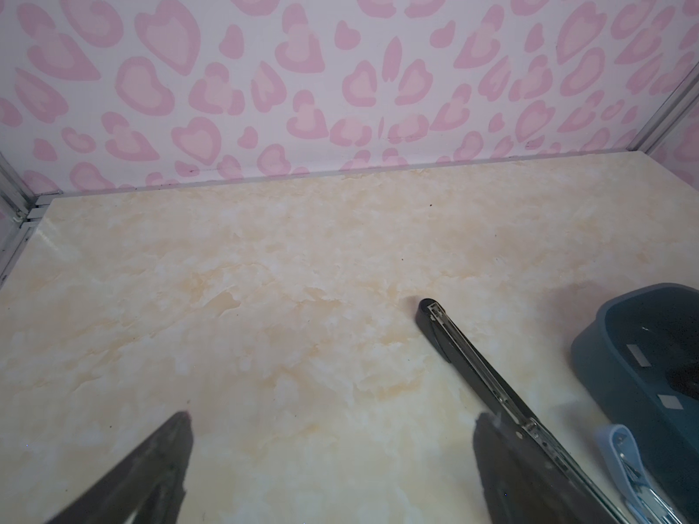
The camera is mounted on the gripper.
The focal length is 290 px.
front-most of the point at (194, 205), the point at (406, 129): the point at (194, 205)
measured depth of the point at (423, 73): 472 millimeters
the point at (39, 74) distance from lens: 346 millimeters
